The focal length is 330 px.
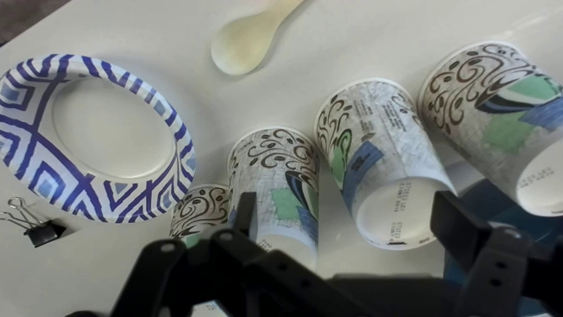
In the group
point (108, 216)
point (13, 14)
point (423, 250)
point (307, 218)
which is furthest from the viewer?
point (13, 14)

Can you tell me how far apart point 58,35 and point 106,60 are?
0.035 metres

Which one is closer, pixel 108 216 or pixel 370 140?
pixel 370 140

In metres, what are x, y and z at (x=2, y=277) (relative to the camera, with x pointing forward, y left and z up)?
(0.395, 0.333, -0.143)

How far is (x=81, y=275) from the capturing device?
39.5cm

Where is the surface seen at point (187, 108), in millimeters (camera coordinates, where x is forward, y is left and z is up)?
(274, 78, 42)

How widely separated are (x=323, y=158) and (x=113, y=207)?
197 millimetres

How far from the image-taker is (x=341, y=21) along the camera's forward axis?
0.778 feet

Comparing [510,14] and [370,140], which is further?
[510,14]

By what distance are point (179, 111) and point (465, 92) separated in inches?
8.60

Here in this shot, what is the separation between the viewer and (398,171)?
0.589 ft

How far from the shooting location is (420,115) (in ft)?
0.915

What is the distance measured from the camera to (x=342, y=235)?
369 millimetres

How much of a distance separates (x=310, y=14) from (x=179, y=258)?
7.70 inches

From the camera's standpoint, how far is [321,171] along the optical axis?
315 mm

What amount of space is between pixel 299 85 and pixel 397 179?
0.402 ft

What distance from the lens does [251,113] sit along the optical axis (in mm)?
278

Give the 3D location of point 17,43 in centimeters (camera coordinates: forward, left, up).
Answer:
(24.3, 19.4, 8.5)

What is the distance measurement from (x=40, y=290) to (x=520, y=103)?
52.7 centimetres

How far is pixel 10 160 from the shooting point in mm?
260

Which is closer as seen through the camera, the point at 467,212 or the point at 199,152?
the point at 467,212

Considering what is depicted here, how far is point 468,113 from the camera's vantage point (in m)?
0.216

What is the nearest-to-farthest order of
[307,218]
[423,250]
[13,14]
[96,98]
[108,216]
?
1. [307,218]
2. [96,98]
3. [108,216]
4. [423,250]
5. [13,14]
